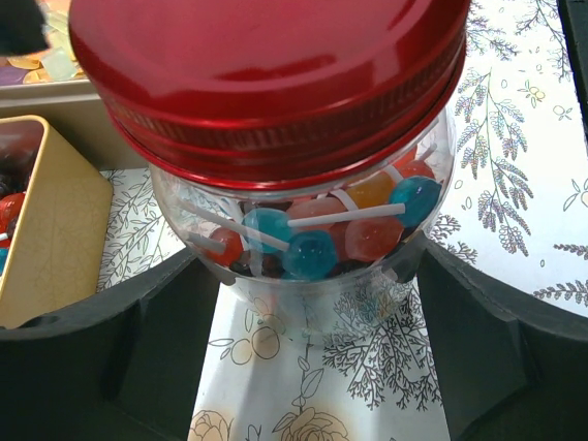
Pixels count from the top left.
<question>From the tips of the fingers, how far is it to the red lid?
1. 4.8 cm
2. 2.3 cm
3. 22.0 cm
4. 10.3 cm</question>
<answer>4.</answer>
